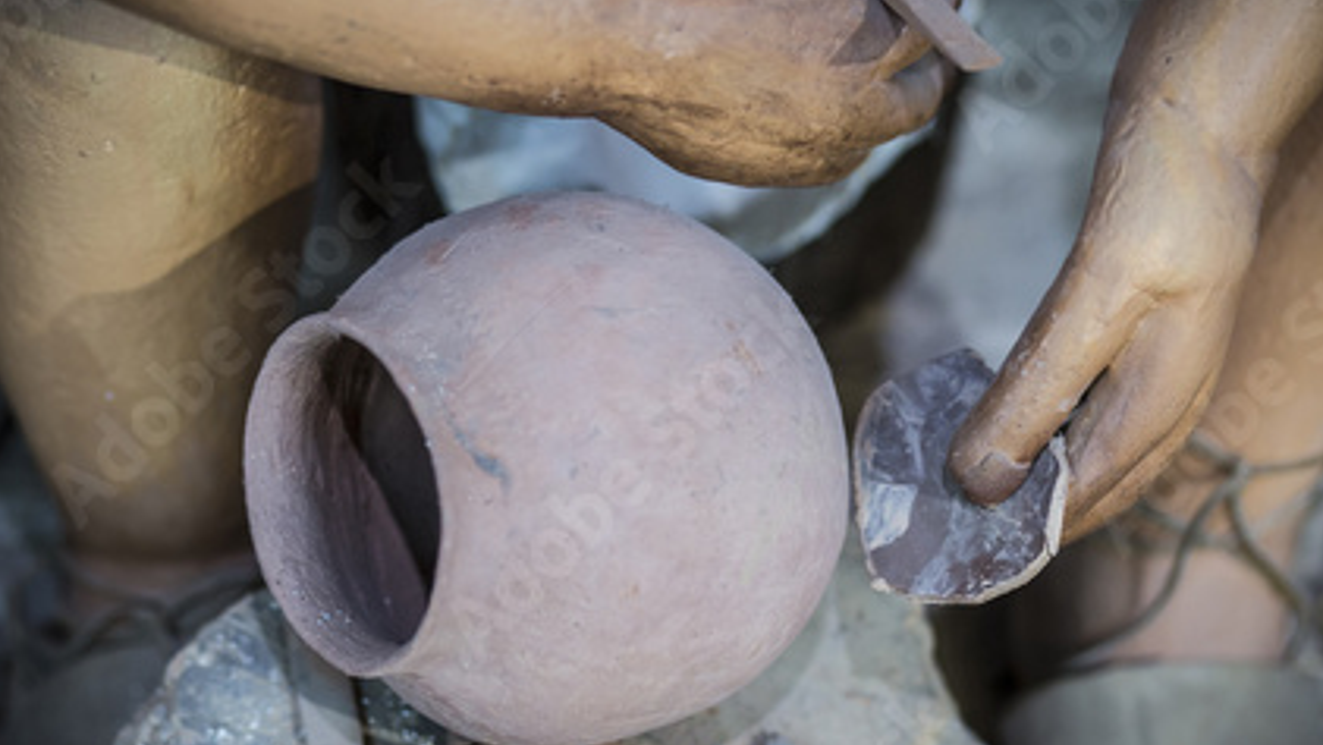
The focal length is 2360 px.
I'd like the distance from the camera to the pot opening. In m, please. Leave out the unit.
0.895

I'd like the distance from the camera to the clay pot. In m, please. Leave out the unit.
0.741

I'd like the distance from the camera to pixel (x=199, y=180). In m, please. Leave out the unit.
0.874

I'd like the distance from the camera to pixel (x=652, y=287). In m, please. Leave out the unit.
0.767

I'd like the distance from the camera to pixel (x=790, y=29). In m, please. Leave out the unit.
0.800

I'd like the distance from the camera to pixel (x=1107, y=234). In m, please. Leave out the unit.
0.791

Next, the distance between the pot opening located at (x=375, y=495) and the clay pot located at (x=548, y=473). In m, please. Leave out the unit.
0.171

